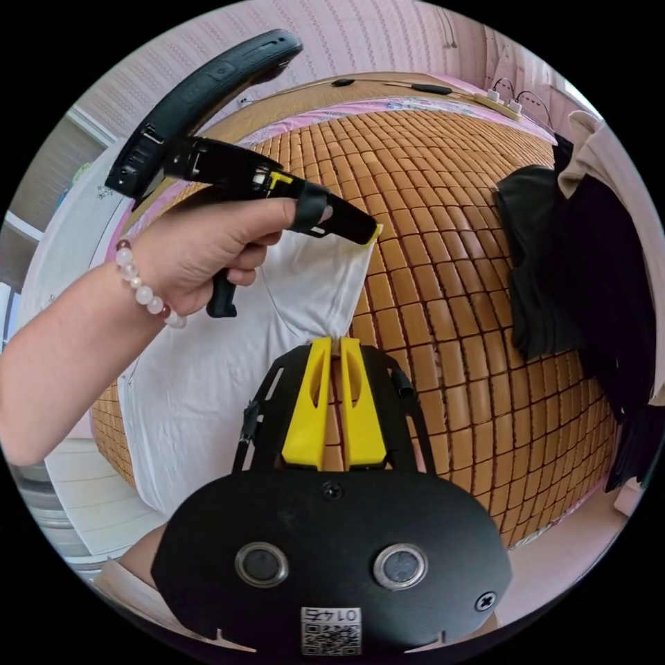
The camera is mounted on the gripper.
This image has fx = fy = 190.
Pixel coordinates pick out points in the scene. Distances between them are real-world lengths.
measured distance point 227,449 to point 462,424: 0.249 meters
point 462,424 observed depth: 0.140 meters
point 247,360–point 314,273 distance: 0.121 meters
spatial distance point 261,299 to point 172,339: 0.180 meters
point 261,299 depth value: 0.216 meters
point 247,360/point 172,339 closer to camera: point 247,360
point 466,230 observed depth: 0.169 meters
